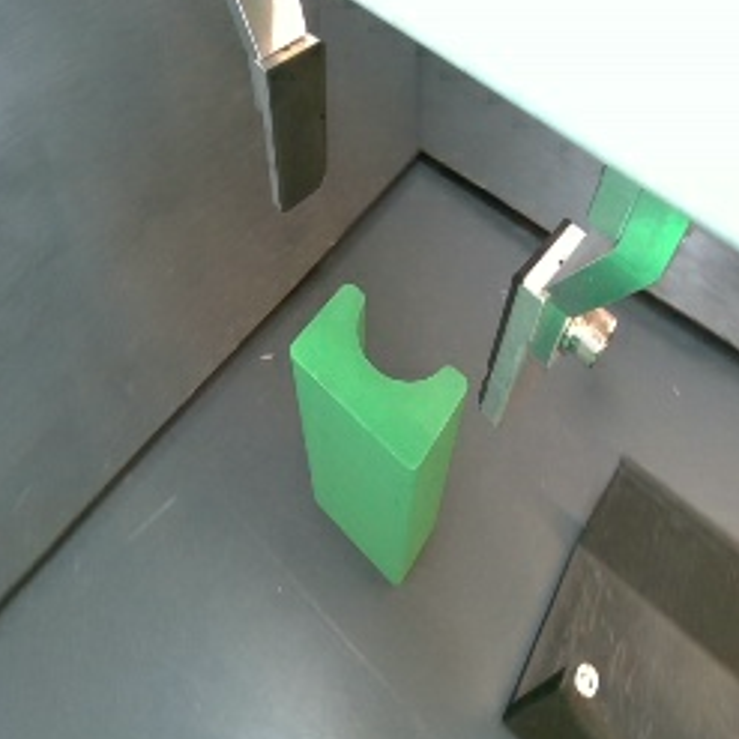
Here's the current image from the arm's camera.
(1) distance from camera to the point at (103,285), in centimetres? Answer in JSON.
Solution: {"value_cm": 24.6}
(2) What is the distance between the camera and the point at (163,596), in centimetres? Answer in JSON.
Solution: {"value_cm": 23.2}
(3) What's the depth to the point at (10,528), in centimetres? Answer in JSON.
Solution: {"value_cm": 22.4}
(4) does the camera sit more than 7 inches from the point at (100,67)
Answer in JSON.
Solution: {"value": true}
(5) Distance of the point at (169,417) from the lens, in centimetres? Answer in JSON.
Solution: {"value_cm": 26.7}
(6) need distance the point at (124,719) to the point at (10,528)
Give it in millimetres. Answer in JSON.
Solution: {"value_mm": 91}
